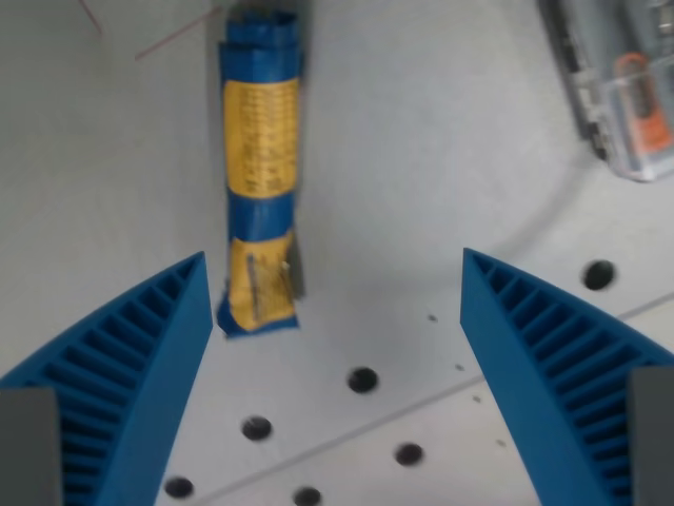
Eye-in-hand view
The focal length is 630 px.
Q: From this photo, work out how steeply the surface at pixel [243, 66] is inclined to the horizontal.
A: About 35 deg
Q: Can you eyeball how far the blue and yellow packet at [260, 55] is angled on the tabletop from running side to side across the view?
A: About 88 deg
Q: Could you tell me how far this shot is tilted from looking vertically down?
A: About 25 deg
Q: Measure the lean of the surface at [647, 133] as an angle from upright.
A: About 86 deg
